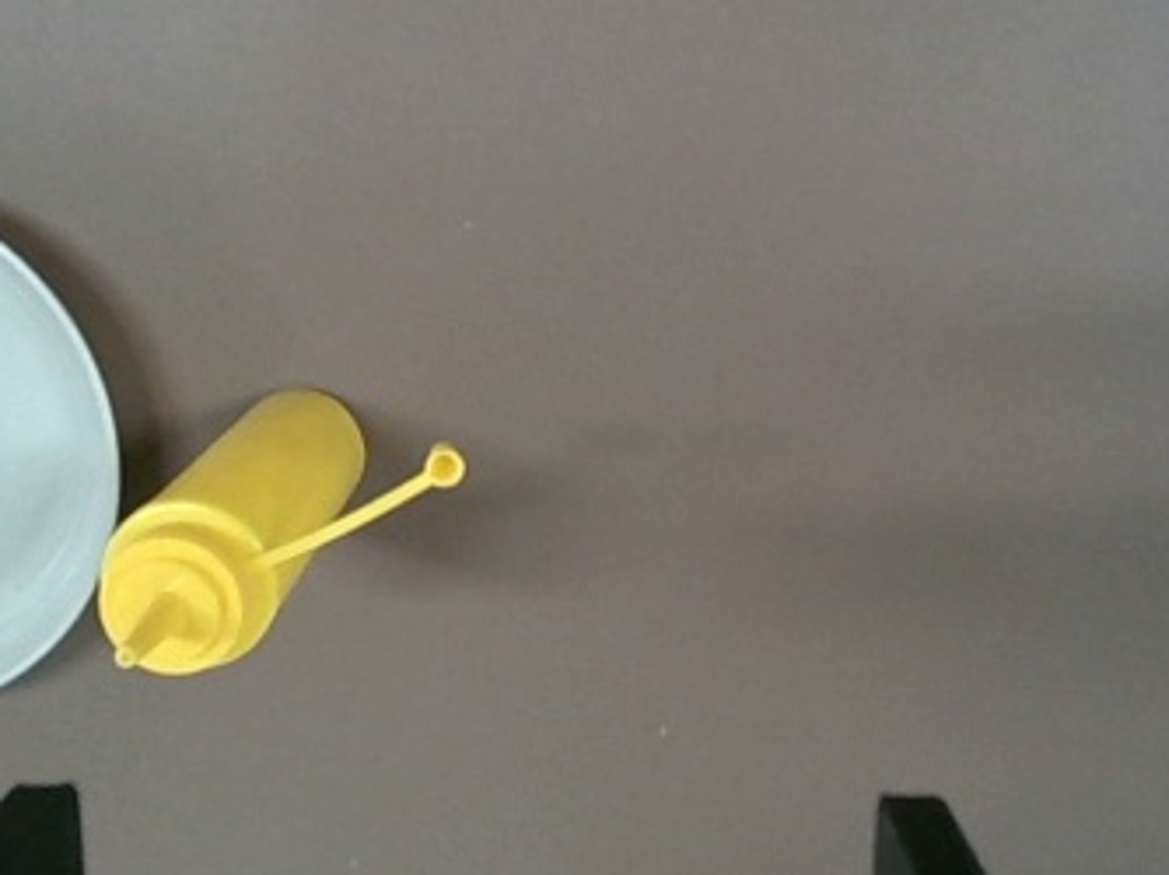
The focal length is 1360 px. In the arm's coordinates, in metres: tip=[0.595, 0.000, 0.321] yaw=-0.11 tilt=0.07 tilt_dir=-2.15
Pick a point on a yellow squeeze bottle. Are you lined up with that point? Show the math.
Yellow squeeze bottle: pixel (201, 568)
Going straight down, the gripper lands at: (569, 336)
Offset right in the picture ≈ -0.091 m
Offset up in the picture ≈ -0.034 m
Picture right, in the arm's axes = (cos(yaw), sin(yaw)) = (cos(-0.11), sin(-0.11)) = (0.994, -0.110)
Picture up, in the arm's axes = (-sin(yaw), cos(yaw)) = (0.110, 0.994)
Move = offset right × picture right + offset up × picture up = -0.091 × (0.994, -0.110) + (-0.034) × (0.110, 0.994) = (-0.094, -0.024) m
New position = tip + move = (0.595, 0.000) + (-0.094, -0.024) = (0.501, -0.024) m
Distance to move = √((-0.094)² + (-0.024)²) = 0.097 m
Lined up (within 0.02 m)? 0.097 ≥ 0.02, so no
